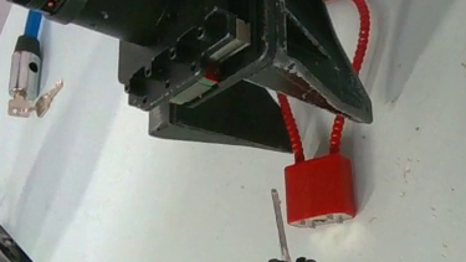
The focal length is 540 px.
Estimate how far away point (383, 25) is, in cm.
28.3
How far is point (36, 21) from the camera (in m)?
0.524
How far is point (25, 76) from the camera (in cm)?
49.5
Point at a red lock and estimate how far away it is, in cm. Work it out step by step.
Location: (319, 178)
Endpoints: (285, 193), (353, 186)
Size in the image = sqrt((353 - 285)**2 + (193 - 186)**2) = 68 px
Real size ~ 3.4 cm
Distance from the camera = focal length * real size / size in the image = 540 * 3.4 / 68 = 27.0 cm
